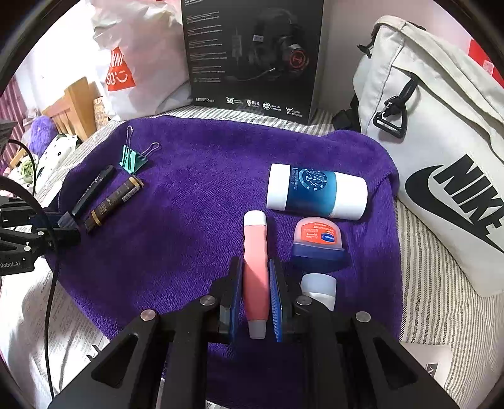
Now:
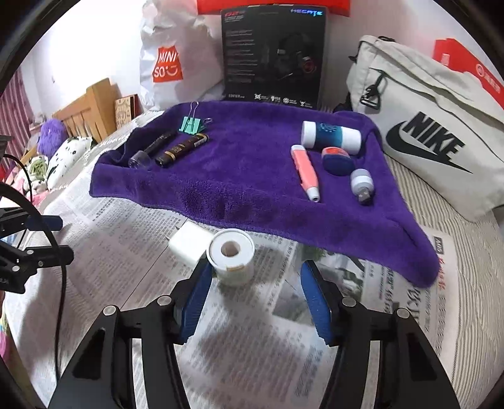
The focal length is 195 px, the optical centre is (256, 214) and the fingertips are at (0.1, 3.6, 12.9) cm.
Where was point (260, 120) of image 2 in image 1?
[217, 148]
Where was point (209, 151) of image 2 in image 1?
[138, 212]
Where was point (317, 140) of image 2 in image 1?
[290, 204]
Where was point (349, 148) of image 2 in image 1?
[345, 213]
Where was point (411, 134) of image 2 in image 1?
[445, 187]
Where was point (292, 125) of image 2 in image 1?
[260, 157]
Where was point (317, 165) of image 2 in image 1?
[280, 258]
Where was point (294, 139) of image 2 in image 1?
[257, 191]
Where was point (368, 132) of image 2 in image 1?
[380, 181]
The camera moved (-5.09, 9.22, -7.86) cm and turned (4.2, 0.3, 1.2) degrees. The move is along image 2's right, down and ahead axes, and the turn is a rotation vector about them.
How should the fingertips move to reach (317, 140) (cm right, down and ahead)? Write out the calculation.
In image 1: (290, 204)
Lens distortion: too large to triangulate
Depth ≈ 21.5 cm
Right of the camera ≈ 7.4 cm
Down from the camera ≈ -8.9 cm
Offset = (right, down, depth) - fingertips = (7.4, -8.9, 21.5) - (0.1, 3.6, 12.9) = (7.3, -12.5, 8.6) cm
If I closed now, would that point be between the fingertips? no
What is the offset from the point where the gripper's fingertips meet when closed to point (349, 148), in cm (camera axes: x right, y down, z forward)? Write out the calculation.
In image 1: (345, 213)
Lens distortion: too large to triangulate
Depth ≈ 21.2 cm
Right of the camera ≈ 11.6 cm
Down from the camera ≈ -8.2 cm
Offset = (right, down, depth) - fingertips = (11.6, -8.2, 21.2) - (0.1, 3.6, 12.9) = (11.5, -11.8, 8.3) cm
If I closed now, would that point be between the fingertips? no
